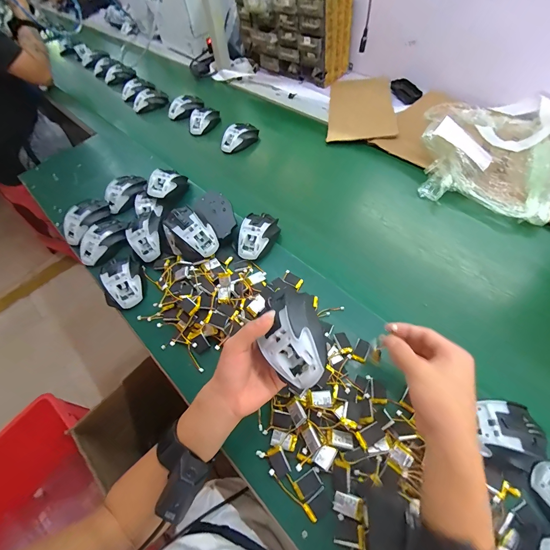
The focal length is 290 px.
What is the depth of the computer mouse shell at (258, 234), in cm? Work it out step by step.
Edge pixels: (253, 213), (253, 261)
True span ≈ 9.2 cm
Apparent span = 261 − 213 = 48 px
Distance = focal length × true span / apparent span = 290 × 9.2 / 48 = 55.6 cm
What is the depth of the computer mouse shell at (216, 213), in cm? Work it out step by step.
Edge pixels: (201, 196), (231, 233)
True span ≈ 9.5 cm
Apparent span = √((231 − 201)² + (233 − 196)²) = 48 px
Distance = focal length × true span / apparent span = 290 × 9.5 / 48 = 57.4 cm
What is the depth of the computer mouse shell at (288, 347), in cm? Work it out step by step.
Edge pixels: (274, 291), (306, 390)
True span ≈ 11.3 cm
Apparent span = √((306 − 274)² + (390 − 291)²) = 104 px
Distance = focal length × true span / apparent span = 290 × 11.3 / 104 = 31.5 cm
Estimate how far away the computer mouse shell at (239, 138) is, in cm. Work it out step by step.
Edge pixels: (222, 138), (259, 138)
True span ≈ 10.1 cm
Apparent span = 259 − 222 = 37 px
Distance = focal length × true span / apparent span = 290 × 10.1 / 37 = 79.2 cm
